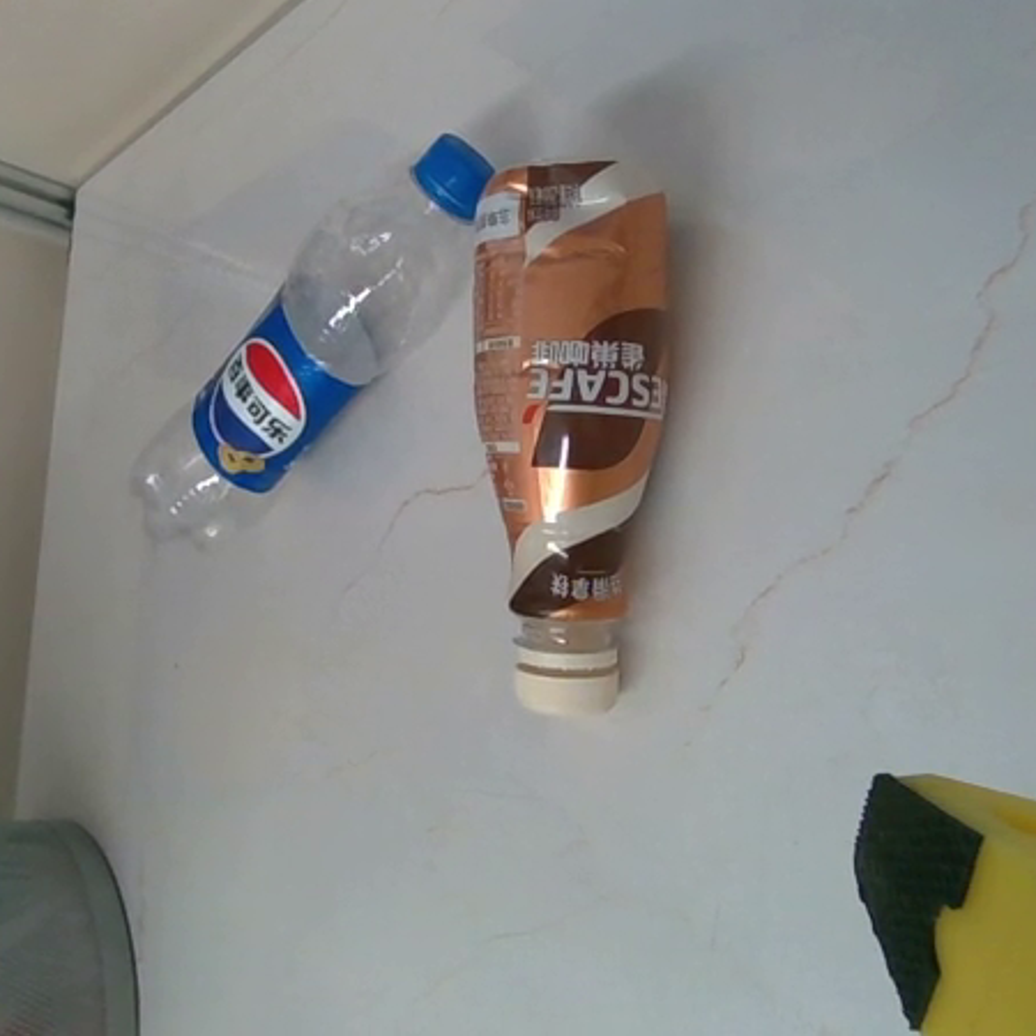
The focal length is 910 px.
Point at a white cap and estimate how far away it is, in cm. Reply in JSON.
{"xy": [553, 682], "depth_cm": 27.2}
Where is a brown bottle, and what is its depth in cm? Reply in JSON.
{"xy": [574, 240], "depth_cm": 25.9}
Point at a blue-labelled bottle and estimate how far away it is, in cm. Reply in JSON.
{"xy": [378, 275], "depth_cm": 35.5}
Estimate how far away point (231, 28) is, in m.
0.566
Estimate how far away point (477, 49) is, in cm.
38.4
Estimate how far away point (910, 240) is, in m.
0.242
